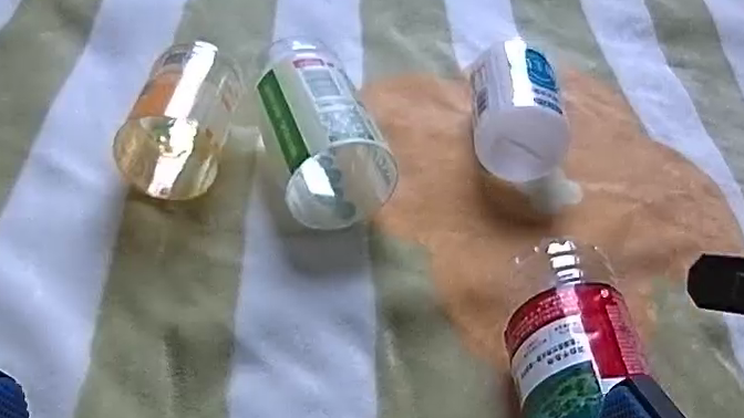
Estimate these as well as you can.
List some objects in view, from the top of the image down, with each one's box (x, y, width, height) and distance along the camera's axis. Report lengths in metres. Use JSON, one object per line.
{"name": "white bottle", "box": [469, 38, 101, 149], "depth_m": 0.405}
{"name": "white bottle", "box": [256, 39, 143, 191], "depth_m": 0.356}
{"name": "clear yellow bottle", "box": [113, 41, 128, 160], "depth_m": 0.373}

